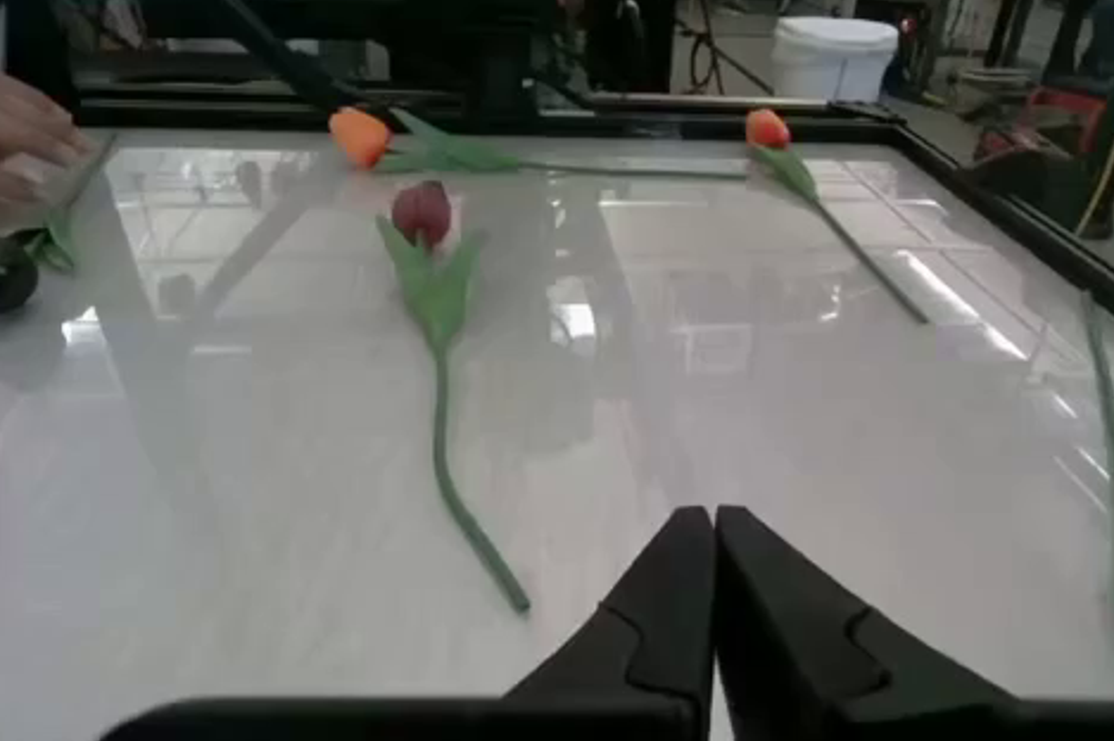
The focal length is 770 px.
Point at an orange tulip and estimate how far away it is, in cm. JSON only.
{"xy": [359, 131], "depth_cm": 59.0}
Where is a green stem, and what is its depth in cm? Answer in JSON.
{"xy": [471, 528], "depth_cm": 28.0}
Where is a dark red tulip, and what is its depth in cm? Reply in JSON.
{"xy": [423, 210], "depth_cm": 46.9}
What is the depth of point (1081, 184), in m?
2.89
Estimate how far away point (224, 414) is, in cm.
32.9
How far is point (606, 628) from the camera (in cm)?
6.9
